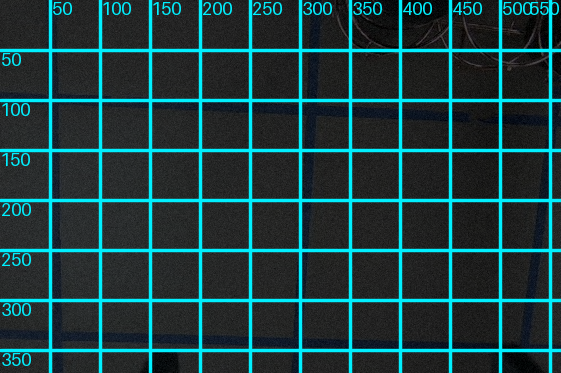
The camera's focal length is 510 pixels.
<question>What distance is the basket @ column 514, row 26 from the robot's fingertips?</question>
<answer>~0.422 m</answer>
